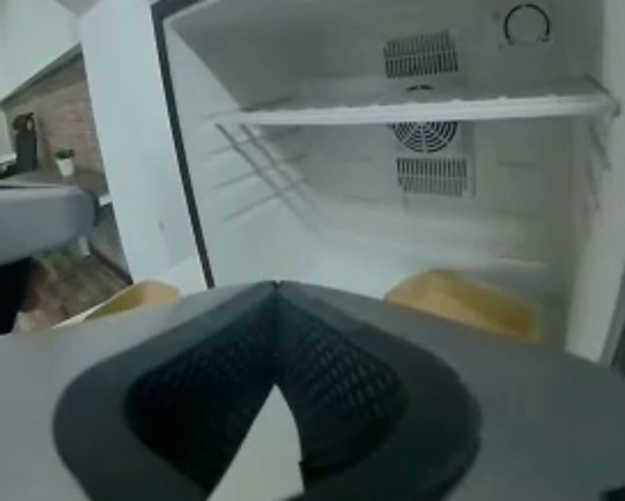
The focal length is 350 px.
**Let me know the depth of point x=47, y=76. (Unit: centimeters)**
Approx. 180.5 cm

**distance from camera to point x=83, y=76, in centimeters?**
Approx. 146.0 cm

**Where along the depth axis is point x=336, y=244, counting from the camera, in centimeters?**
Approx. 56.4 cm

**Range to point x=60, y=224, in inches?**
Approx. 5.6 in

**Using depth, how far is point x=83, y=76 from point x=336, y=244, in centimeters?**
Approx. 177.1 cm

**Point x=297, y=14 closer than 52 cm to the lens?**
Yes

